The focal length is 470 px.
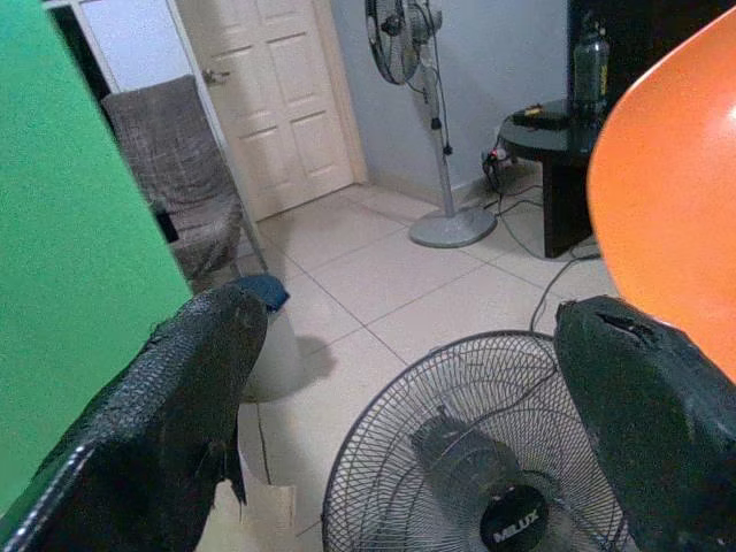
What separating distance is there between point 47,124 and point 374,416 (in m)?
0.47

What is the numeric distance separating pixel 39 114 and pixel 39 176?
0.103 ft

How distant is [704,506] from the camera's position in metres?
0.06

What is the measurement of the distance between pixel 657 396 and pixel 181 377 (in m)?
0.07

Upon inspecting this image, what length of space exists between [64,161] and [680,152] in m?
0.33

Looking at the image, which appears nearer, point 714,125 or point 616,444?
point 616,444

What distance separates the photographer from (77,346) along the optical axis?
286 millimetres

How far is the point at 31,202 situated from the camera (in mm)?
250

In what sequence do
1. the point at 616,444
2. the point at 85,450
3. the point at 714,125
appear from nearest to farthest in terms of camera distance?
the point at 85,450 → the point at 616,444 → the point at 714,125

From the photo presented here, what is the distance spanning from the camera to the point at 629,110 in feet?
0.83

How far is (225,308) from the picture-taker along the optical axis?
83 mm

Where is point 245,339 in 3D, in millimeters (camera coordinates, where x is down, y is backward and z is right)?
(11, -90, -24)

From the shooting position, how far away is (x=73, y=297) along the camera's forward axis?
0.28m

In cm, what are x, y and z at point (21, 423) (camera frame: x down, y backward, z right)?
(8.6, -28.5, -21.0)

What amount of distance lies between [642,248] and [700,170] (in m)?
0.05

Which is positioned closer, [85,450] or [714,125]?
[85,450]

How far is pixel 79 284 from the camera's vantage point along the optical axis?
275 mm

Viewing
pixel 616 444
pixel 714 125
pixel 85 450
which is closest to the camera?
pixel 85 450

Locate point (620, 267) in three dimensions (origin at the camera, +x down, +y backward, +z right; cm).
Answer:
(-0.6, -23.8, 12.5)

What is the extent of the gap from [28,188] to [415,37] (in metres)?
1.48

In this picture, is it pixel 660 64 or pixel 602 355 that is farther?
pixel 660 64

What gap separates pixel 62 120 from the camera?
9.64 inches

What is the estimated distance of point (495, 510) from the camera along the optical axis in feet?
1.90
